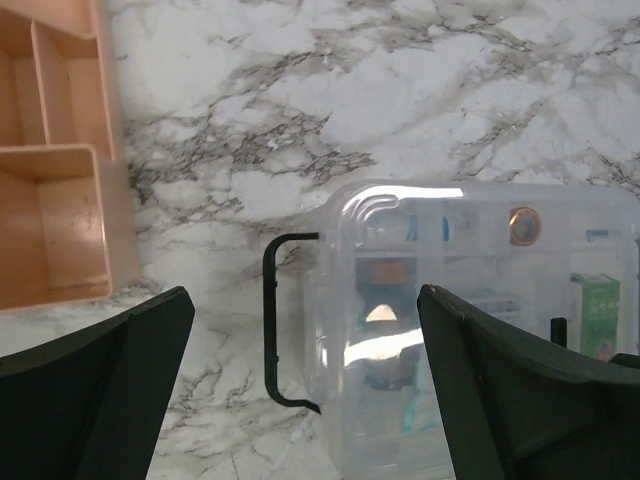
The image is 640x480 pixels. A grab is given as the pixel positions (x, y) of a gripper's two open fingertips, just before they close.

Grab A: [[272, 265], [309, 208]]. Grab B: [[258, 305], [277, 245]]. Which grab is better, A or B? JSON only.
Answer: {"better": "A", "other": "finger_hits_object"}

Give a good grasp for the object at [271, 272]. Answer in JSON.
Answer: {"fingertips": [[256, 288], [316, 223]]}

